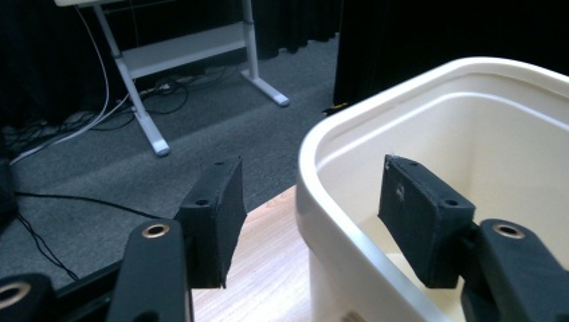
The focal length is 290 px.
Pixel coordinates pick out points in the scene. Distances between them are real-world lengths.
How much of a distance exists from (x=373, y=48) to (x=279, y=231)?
45.20 inches

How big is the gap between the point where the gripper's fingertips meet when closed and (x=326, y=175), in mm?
41

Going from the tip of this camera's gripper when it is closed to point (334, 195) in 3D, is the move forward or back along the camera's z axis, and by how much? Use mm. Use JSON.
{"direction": "forward", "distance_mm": 52}

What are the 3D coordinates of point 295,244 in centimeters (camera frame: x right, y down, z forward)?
(1.5, 12.0, 42.0)

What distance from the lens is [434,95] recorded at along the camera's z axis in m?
0.186

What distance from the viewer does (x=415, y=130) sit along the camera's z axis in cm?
18.8

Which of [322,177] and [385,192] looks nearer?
[385,192]

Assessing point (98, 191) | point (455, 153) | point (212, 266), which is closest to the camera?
point (212, 266)

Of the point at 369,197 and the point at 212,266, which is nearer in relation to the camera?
the point at 212,266

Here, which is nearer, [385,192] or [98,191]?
[385,192]

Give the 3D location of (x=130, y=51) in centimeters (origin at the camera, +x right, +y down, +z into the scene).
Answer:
(-77.4, -55.3, 144.9)

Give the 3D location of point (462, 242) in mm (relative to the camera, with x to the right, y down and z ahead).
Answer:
(44, 20, 72)

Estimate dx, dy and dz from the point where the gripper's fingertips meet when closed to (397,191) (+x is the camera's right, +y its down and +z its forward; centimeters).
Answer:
(2.7, 0.2, -2.0)

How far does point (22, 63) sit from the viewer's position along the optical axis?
4.543 feet

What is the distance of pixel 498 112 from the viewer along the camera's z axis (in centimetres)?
19.3

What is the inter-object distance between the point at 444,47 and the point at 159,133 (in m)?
1.385

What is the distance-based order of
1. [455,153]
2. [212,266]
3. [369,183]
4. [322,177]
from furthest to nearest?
[455,153] > [369,183] > [322,177] > [212,266]

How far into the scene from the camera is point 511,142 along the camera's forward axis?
195mm

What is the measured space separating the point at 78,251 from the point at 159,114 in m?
0.862

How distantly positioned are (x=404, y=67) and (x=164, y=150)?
4.026ft

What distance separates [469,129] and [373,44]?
123.6 cm

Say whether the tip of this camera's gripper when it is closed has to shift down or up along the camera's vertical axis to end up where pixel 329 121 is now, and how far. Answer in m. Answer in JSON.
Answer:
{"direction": "up", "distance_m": 0.027}

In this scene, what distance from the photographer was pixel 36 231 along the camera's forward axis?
1145 millimetres

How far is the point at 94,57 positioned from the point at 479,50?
178.7 cm

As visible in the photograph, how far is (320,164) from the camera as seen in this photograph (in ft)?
0.475

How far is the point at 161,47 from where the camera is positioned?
5.013 feet

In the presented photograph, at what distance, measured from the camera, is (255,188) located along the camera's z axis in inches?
50.93
